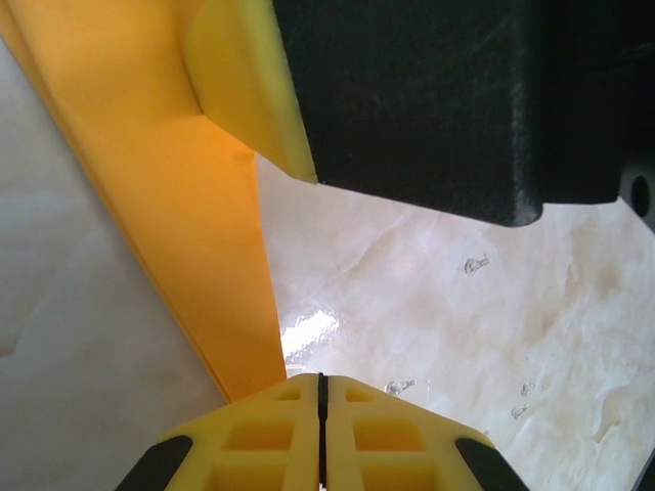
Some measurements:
What's the distance from my viewpoint to the black housing at <461, 102>? Round it. Around 5 centimeters
Figure out whether the point at <391, 186> or the point at <634, 442> is nearer the camera. The point at <391, 186>
What depth would a depth sensor at the camera report for the point at <194, 107>? Round it. Around 9 centimeters
How far is the point at <126, 392> from me, looking through this camera? Round it. Around 9 centimeters
Tell me if the point at <352, 105> is beyond 10 centimeters from the camera. No
